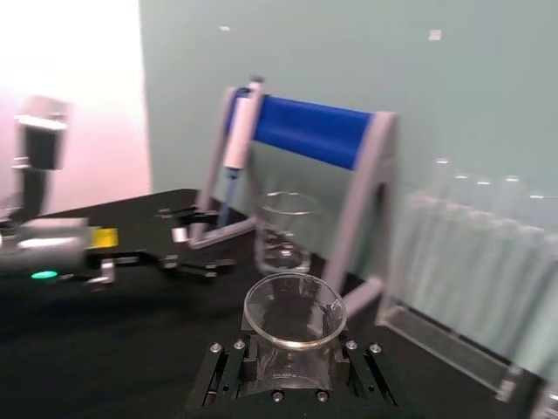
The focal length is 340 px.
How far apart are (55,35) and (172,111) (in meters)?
0.31

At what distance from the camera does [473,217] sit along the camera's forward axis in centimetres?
35.9

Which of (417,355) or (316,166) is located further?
(316,166)

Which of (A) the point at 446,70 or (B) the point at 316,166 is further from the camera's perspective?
(B) the point at 316,166

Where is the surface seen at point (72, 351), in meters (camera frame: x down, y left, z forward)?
(0.158, 0.228, 0.379)

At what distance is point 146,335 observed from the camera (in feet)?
1.34

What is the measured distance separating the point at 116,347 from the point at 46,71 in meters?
0.75

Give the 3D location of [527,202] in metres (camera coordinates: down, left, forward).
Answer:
(-0.007, -0.241, 0.327)

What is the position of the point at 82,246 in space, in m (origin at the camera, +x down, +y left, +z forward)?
(0.035, 0.186, 0.326)

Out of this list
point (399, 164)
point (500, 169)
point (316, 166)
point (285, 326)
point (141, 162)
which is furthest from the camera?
point (141, 162)

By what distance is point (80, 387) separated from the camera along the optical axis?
339mm

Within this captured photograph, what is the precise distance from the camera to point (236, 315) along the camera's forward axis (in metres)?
0.45

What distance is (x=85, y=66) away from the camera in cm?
86.8

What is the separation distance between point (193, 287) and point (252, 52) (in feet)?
1.41

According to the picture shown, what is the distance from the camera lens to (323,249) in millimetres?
610

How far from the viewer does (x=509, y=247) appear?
1.275ft

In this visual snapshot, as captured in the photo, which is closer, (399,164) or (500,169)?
(500,169)

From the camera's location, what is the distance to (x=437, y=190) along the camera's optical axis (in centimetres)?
38.9

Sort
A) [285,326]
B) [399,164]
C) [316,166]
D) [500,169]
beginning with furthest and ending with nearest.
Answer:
[316,166], [399,164], [500,169], [285,326]

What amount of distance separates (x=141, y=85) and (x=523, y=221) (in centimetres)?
96.5

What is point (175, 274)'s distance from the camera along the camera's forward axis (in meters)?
0.36

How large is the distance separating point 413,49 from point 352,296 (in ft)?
1.10

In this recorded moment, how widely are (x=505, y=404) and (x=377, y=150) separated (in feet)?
0.98
